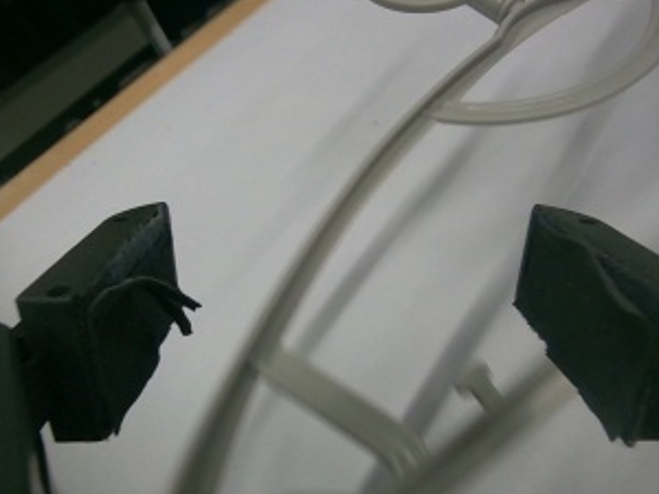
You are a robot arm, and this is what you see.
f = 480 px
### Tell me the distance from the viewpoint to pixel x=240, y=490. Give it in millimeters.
It's 178 mm away.

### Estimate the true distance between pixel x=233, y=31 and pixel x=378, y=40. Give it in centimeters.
~16.9 cm

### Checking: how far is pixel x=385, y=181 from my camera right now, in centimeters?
Close to 26.5 cm.

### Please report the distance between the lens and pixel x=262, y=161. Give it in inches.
It's about 12.3 in away.

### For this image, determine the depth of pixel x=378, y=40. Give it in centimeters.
It's 37.0 cm away.

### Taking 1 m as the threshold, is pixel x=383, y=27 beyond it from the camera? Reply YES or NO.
NO

